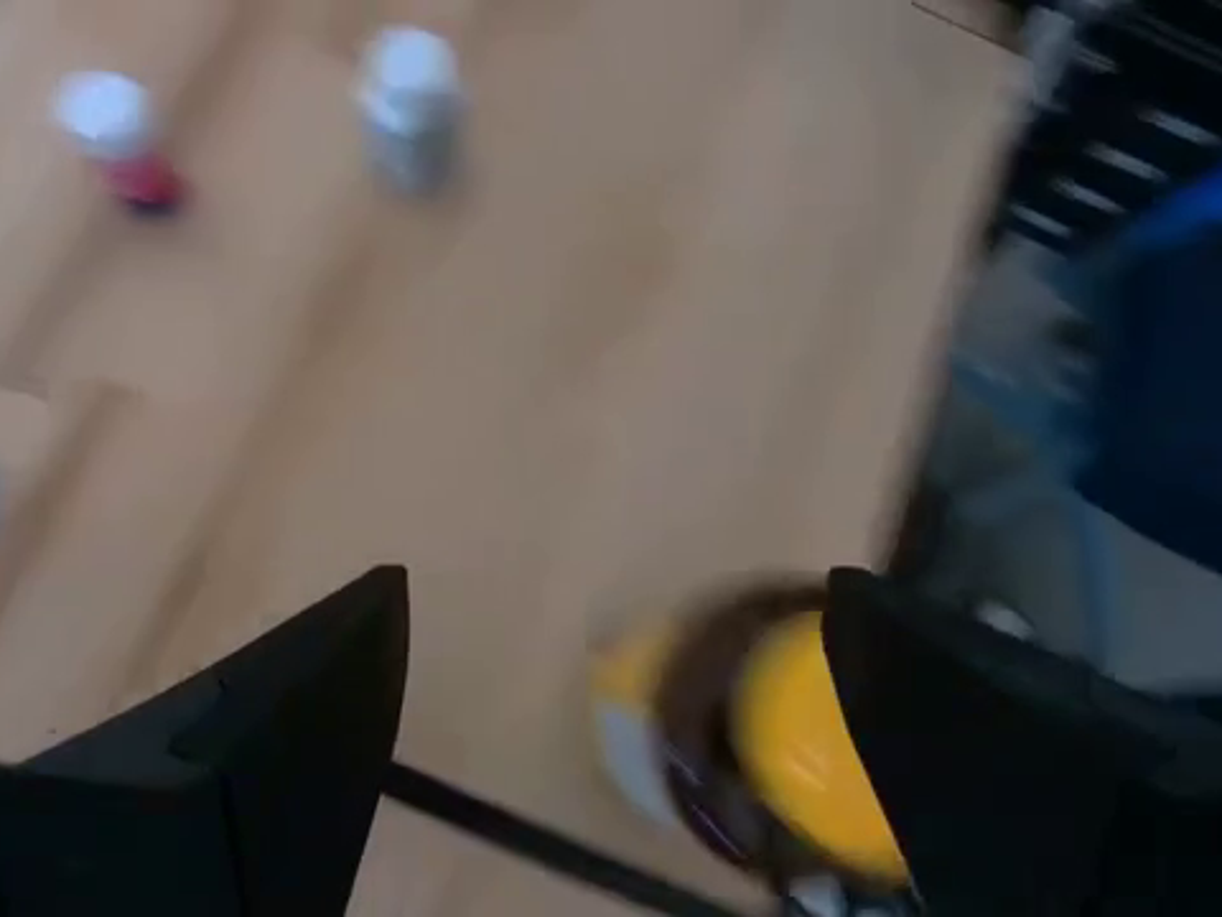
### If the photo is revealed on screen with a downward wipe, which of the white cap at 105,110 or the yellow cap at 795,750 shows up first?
the white cap

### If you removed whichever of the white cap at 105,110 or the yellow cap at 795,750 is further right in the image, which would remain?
the white cap

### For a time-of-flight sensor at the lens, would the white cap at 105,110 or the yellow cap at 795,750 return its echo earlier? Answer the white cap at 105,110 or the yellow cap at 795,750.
the yellow cap

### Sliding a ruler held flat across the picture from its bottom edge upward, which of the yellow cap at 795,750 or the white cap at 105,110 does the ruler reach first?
the yellow cap

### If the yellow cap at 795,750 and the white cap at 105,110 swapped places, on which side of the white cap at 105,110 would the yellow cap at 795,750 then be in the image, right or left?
left

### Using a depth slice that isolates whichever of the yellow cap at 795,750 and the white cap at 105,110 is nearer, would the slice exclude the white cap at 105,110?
yes

